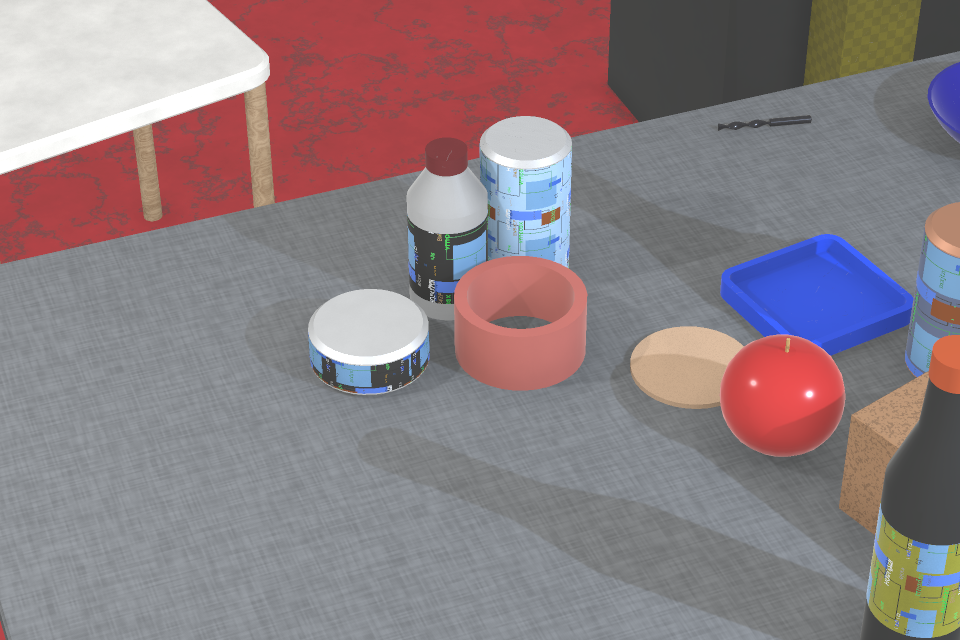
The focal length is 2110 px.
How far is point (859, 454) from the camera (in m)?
1.343
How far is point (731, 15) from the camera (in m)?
2.978
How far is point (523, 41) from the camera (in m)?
3.590
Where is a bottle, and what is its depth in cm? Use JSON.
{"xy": [444, 226], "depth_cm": 149.1}
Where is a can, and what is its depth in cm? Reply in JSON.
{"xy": [369, 342], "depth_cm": 146.7}
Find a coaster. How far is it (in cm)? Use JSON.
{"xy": [683, 365], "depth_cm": 149.4}
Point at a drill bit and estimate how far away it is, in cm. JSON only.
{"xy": [770, 122], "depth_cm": 174.0}
